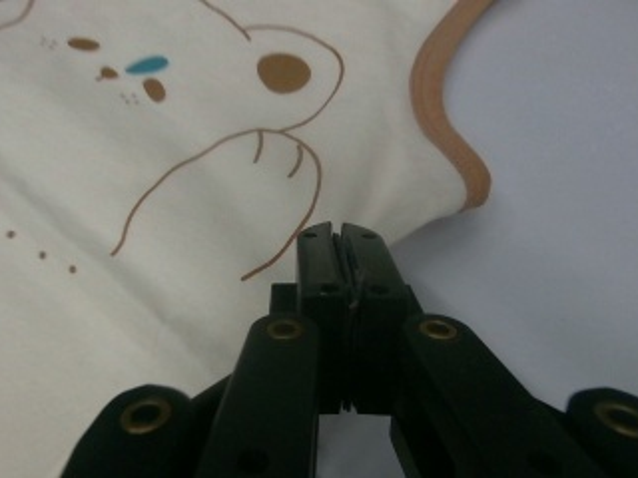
Pixel column 453, row 241 closer than 6.3 cm to the lens? True or false? Answer: false
Compare the depth of pixel column 146, row 30 and pixel column 92, row 162. Which is farther? Answer: pixel column 146, row 30
Give me the range from the camera to pixel column 353, row 182. In cm, please. Leave out the unit. Answer: 14.7
Straight-line distance, pixel column 585, row 44 to pixel column 331, row 104? In cm, please. Leave out the unit. Answer: 11.1
Depth estimate for pixel column 585, row 44, please. In cm, please. Leave out the unit. Answer: 18.4
How far does pixel column 130, row 78 lie from the point of view of this shot? In cm, please. Leave out the unit. Answer: 16.2
What distance is pixel column 331, row 104 from the camera at? In cm, please. Leave out the unit. Answer: 16.2
